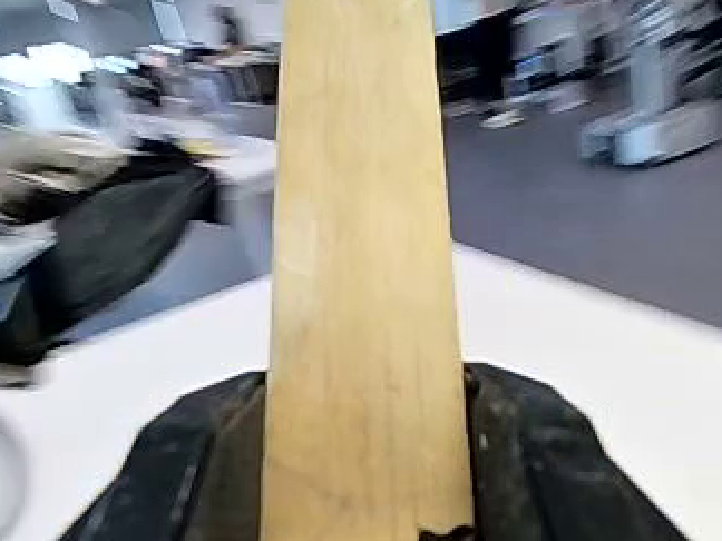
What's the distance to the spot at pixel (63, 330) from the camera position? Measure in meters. 0.180 m
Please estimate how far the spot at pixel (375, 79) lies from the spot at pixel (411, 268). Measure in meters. 0.035 m
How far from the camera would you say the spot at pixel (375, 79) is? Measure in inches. 4.4 in
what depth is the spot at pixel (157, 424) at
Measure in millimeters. 79 mm
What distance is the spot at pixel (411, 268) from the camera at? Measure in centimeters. 9.8 cm
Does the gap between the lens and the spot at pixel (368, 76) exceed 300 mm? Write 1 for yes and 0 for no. 0
